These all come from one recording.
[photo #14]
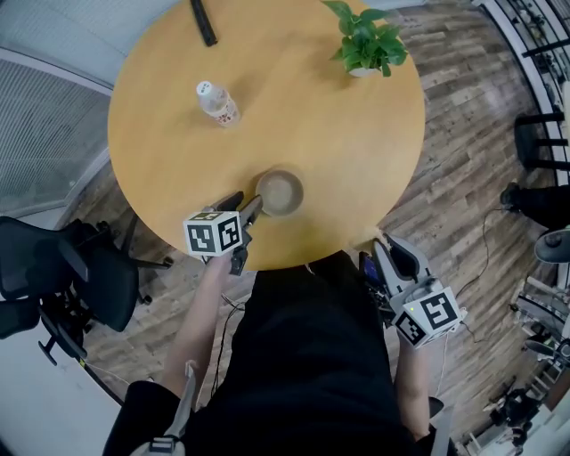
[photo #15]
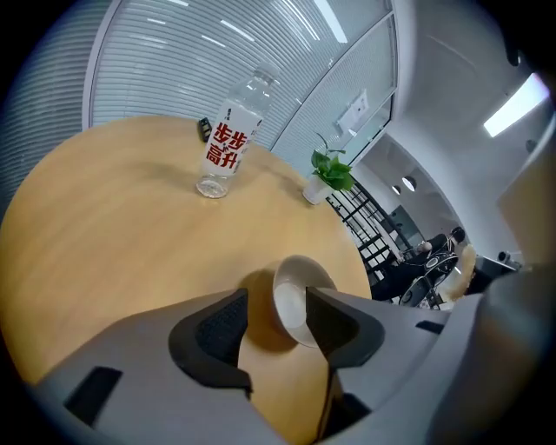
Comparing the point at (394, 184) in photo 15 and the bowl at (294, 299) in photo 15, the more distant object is the point at (394, 184) in photo 15.
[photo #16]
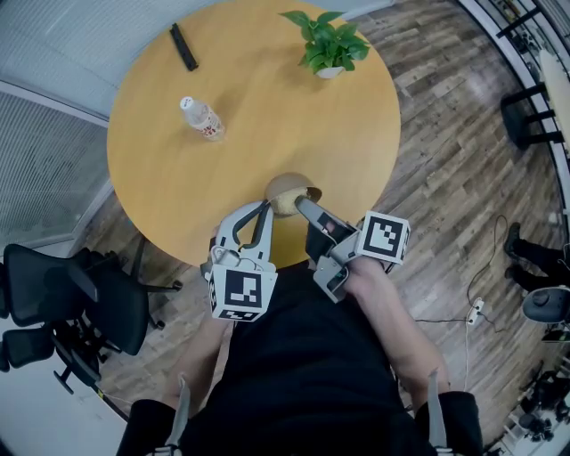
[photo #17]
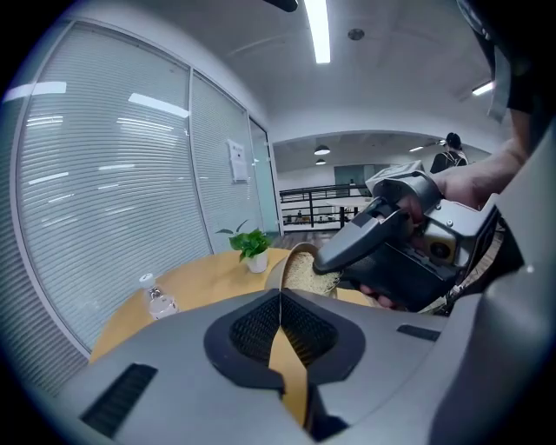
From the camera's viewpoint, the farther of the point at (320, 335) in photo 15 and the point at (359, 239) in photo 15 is the point at (359, 239) in photo 15.
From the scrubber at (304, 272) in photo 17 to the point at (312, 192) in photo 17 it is 293.0 centimetres.
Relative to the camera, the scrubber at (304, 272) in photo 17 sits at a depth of 14.4 centimetres.
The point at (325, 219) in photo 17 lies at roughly 291.9 centimetres from the camera.
